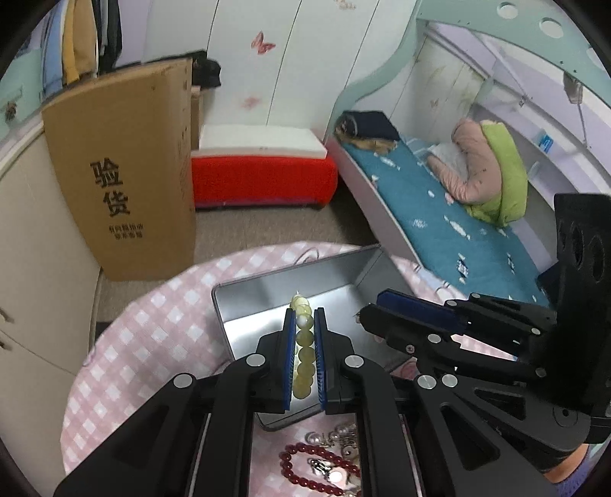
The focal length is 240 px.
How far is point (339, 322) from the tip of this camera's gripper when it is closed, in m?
0.10

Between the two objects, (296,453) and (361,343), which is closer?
(296,453)

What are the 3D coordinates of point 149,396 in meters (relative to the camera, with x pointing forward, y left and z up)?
(0.133, 0.125, -0.112)

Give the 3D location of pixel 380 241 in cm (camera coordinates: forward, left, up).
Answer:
(99.8, -32.2, 6.7)

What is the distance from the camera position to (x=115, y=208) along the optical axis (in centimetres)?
57.7

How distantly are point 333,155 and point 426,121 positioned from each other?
850mm

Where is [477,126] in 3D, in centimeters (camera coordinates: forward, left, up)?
(99.2, -103.7, 78.7)

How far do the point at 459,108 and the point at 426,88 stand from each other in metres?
0.42

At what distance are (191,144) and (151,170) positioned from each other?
437 mm

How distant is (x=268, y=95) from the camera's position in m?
1.07

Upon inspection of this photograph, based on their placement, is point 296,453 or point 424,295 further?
point 424,295

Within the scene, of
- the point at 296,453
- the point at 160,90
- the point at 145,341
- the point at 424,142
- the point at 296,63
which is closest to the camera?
the point at 296,453

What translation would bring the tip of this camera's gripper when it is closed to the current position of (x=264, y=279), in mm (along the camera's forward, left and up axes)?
(26, 28, 19)

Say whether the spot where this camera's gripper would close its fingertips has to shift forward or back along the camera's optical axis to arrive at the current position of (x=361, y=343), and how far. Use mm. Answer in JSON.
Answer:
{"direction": "forward", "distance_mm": 76}

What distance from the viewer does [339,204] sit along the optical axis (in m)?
1.53

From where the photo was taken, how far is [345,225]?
1.42 m

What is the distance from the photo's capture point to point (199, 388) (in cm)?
6.6

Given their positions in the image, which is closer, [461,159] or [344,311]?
[344,311]

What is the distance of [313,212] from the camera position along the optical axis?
141.5 centimetres

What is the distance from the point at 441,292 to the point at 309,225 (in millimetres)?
1099

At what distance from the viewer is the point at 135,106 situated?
371mm

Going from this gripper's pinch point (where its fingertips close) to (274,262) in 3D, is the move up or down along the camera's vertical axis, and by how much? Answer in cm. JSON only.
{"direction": "up", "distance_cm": 2.9}

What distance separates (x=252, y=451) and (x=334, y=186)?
1300 mm

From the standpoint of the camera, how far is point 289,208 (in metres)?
1.39

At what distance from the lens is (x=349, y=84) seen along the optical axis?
1.11 meters

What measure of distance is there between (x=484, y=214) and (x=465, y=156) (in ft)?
1.21

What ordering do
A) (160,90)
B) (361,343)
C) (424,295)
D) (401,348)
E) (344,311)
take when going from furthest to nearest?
(160,90), (424,295), (344,311), (361,343), (401,348)
